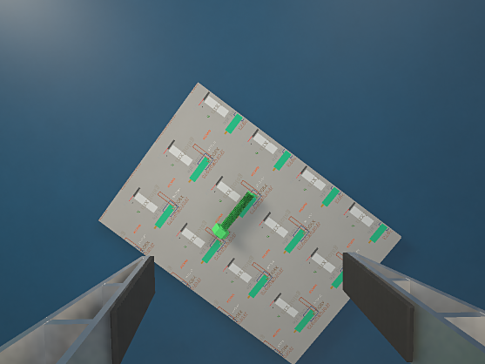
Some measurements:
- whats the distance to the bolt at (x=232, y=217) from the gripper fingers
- 4.6 in
